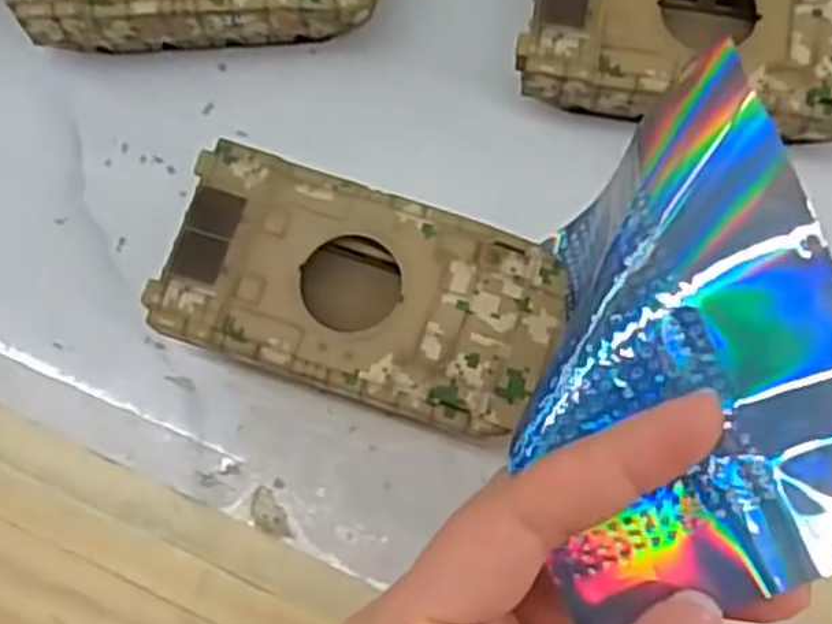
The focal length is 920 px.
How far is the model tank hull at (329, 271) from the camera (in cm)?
23.3
